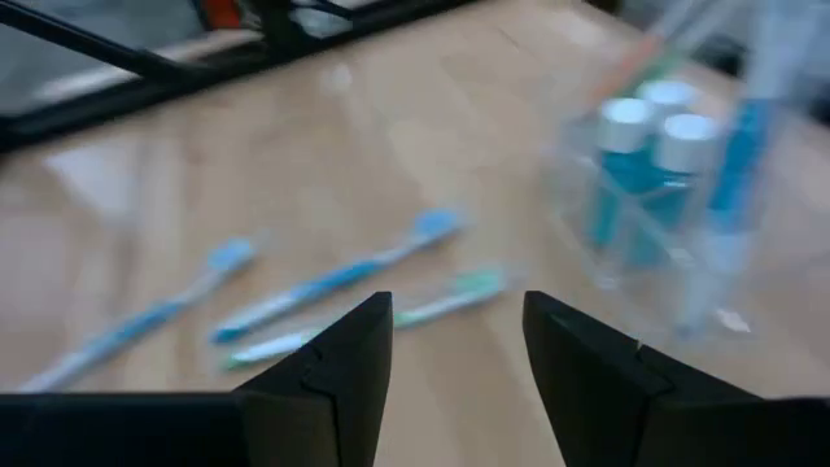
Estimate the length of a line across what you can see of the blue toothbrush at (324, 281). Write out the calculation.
Actual size ~ 18.6 cm
Opposite edges: (213, 339), (455, 214)
Size in pixels = sqrt((455 - 213)**2 + (339 - 214)**2) = 272 px
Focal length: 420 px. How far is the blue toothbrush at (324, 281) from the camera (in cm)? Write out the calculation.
Depth = focal length * actual size / size in pixels = 420 * 18.6 / 272 = 28.7 cm
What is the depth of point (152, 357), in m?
0.278
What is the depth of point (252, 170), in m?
0.397
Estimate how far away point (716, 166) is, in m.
0.187
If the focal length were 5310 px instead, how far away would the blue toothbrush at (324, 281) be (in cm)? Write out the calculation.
Depth = focal length * actual size / size in pixels = 5310 * 18.6 / 272 = 363.1 cm
